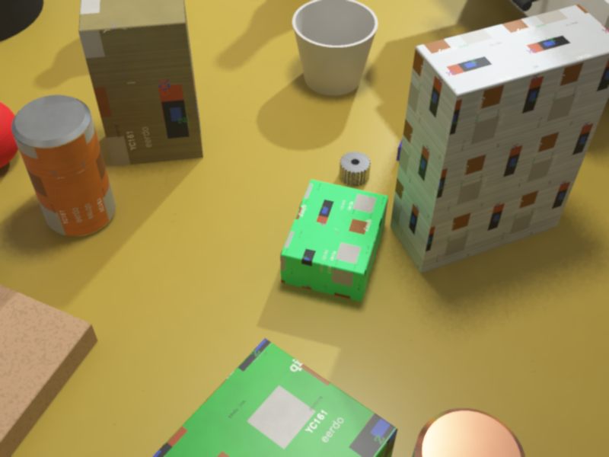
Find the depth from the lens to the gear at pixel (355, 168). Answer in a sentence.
It's roughly 744 mm from the lens.

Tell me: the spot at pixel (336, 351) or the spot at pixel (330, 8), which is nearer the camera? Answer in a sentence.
The spot at pixel (336, 351) is the nearer one.

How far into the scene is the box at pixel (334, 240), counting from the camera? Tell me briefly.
657 mm, roughly.

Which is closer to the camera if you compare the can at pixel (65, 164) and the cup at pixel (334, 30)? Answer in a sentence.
The can is closer.

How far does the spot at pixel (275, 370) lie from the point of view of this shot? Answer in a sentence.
The camera is 547 mm from the spot at pixel (275, 370).

